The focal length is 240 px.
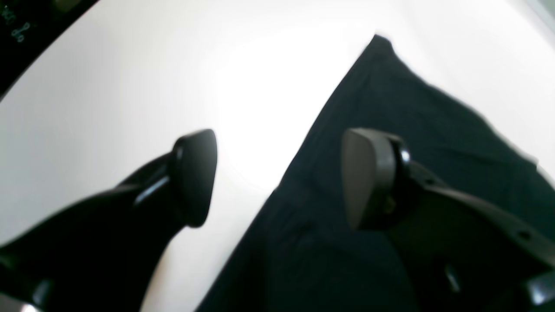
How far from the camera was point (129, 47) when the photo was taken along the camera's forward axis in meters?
0.236

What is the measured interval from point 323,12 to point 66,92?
0.290 m

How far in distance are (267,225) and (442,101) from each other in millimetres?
275

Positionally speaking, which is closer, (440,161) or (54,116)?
(54,116)

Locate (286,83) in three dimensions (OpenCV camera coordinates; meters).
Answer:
(0.005, -0.084, 0.264)

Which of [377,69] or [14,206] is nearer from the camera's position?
[14,206]

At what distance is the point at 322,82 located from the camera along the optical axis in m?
0.275

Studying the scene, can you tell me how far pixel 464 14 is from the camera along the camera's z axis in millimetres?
334

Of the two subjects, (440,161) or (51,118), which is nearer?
(51,118)

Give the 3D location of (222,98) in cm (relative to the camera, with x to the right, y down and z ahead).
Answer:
(-6.2, -6.3, 24.5)

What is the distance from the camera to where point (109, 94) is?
22.2cm

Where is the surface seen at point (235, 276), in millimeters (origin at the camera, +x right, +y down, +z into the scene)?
(-44, 110, 219)

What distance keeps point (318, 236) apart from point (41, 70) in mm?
310

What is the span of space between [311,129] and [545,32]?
0.422 meters

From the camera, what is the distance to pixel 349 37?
293 millimetres

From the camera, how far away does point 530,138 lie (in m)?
0.314

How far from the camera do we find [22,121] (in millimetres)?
201

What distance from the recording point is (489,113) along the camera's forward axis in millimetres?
311

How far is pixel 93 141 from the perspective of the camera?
210 mm

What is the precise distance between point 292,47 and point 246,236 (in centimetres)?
21.6

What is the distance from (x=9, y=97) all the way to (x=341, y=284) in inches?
14.02
